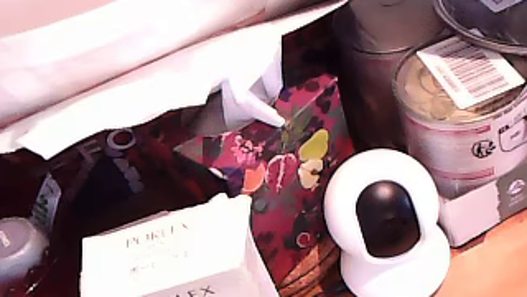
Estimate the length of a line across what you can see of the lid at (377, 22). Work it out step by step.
True span ≈ 8.2 cm
Opposite edges: (337, 35), (431, 5)
Span in pixels = sqrt((431 - 337)^2 + (35 - 5)^2) = 99 px
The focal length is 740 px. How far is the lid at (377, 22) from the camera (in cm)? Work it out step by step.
Distance = focal length * true span / span in pixels = 740 * 8.2 / 99 = 61.3 cm
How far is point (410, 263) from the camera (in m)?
0.531
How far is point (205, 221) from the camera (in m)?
0.427
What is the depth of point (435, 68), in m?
0.541
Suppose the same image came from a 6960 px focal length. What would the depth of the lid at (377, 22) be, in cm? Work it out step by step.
Distance = focal length * true span / span in pixels = 6960 * 8.2 / 99 = 576.5 cm
